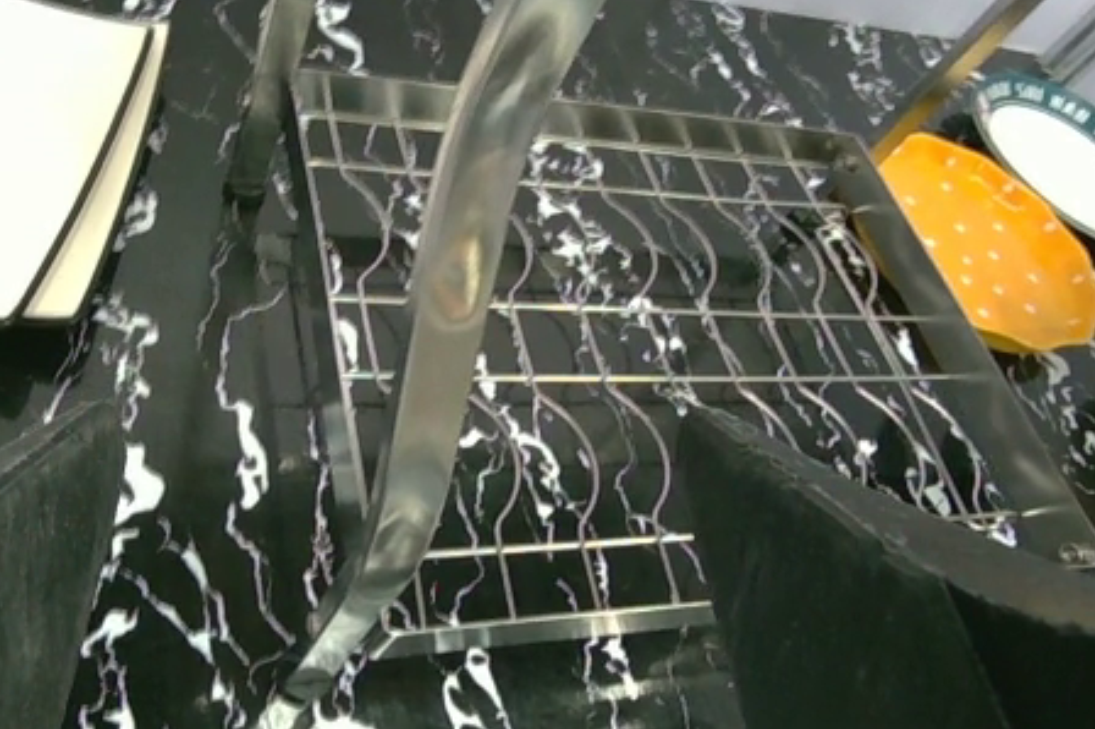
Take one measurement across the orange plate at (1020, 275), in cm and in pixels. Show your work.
Actual span ~ 18.4 cm
Edges: (938, 137), (1064, 347)
Span in the image = sqrt((1064 - 938)**2 + (347 - 137)**2) = 245 px
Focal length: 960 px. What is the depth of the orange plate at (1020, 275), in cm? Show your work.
Distance = focal length * actual span / span in the image = 960 * 18.4 / 245 = 72.1 cm
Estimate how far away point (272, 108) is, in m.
0.47
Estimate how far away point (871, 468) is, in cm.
53.9
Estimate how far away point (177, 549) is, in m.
0.40
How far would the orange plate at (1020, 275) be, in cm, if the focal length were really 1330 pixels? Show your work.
Distance = focal length * actual span / span in the image = 1330 * 18.4 / 245 = 99.9 cm
